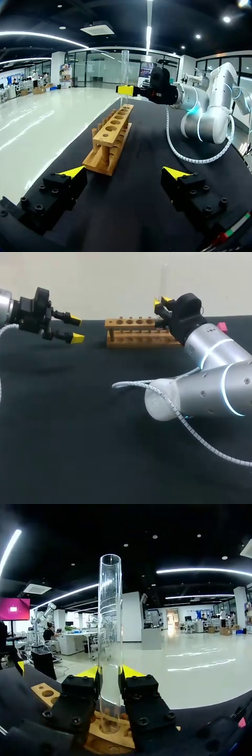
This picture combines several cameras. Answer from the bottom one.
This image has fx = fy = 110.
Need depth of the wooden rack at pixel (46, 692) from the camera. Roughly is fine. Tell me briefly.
About 13 centimetres from the camera.

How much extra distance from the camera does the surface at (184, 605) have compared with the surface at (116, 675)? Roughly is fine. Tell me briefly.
It's 522 centimetres deeper.

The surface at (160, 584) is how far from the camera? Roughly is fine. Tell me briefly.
The camera is 435 centimetres from the surface at (160, 584).

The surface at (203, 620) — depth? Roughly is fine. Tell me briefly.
Roughly 518 centimetres from the viewpoint.

